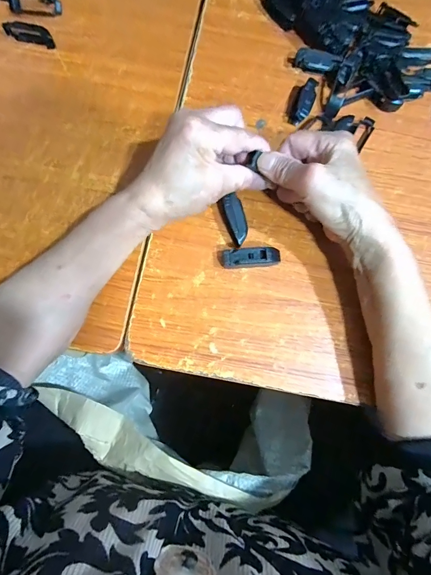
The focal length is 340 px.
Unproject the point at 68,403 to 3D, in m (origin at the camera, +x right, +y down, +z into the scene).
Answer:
(-0.156, 0.123, 0.366)

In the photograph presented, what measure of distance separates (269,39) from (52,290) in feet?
1.18

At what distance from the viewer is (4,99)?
37.2 cm

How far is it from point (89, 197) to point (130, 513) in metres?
0.28

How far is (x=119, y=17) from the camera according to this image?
39.7 cm

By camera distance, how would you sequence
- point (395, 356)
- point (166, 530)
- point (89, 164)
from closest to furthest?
point (166, 530) → point (395, 356) → point (89, 164)

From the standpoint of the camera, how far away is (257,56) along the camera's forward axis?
0.38m

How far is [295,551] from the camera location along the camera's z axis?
0.24 m

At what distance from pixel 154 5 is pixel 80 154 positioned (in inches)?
8.17

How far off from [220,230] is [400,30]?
0.31 metres

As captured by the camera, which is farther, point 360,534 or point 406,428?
point 360,534

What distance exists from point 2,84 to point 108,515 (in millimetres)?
437

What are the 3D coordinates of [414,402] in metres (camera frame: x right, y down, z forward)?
(0.155, 0.089, 0.267)

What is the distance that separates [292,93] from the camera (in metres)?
0.38

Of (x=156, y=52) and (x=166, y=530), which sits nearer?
(x=166, y=530)

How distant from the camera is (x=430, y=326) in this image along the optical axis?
266 mm

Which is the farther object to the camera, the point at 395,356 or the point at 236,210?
the point at 236,210

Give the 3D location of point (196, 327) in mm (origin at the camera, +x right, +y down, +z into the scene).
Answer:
(-17, 37, 322)

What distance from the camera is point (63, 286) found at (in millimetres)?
280

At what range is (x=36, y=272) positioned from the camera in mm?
278

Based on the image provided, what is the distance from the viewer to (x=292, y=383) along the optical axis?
320mm

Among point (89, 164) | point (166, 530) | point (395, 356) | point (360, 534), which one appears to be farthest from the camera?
point (89, 164)

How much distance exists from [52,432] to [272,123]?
0.41 meters
